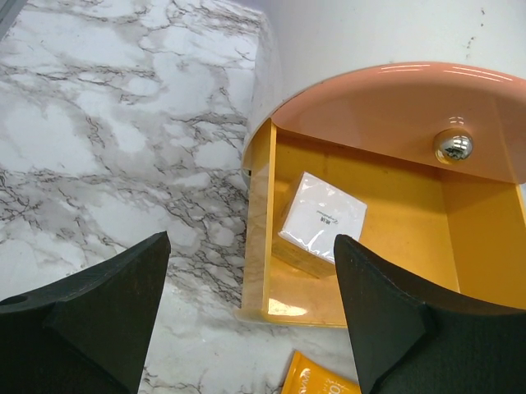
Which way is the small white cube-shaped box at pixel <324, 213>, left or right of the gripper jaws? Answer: right
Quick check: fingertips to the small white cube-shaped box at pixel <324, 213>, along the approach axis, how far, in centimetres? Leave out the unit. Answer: 6.1
